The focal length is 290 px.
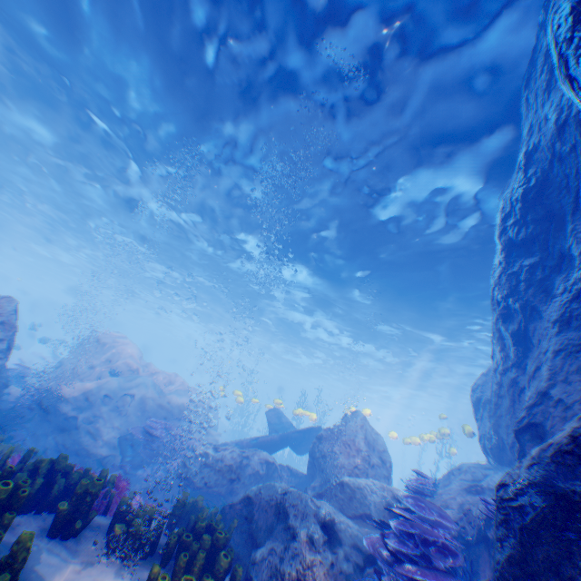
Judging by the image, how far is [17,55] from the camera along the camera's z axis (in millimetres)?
10984

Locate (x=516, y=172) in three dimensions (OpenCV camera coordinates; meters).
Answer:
(5.53, -2.87, 7.09)

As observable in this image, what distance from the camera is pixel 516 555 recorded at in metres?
3.08

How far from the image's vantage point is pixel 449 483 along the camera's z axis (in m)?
9.12

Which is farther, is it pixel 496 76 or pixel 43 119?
pixel 43 119

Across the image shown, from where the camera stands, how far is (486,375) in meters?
10.9

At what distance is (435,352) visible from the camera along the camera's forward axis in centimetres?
2420

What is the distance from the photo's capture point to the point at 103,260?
31.4 m

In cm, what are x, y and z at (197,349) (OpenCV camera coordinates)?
(-2384, 1500, 7444)

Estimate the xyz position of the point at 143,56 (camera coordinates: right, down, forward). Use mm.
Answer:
(-4755, -7582, 9422)

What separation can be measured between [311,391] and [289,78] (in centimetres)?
7655

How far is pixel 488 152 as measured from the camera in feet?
28.3

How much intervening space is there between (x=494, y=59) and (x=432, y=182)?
3.76 metres

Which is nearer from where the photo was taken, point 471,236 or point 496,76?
point 496,76

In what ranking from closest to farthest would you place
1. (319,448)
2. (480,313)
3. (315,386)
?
1. (319,448)
2. (480,313)
3. (315,386)

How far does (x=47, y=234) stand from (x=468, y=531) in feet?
126

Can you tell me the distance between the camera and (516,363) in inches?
302

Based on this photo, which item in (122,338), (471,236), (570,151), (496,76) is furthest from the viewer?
(122,338)

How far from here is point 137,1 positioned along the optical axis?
805cm

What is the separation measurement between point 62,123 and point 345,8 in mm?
13866

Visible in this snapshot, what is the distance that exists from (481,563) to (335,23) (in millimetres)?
11947

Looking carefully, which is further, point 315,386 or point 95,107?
point 315,386

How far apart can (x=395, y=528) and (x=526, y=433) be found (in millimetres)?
3230
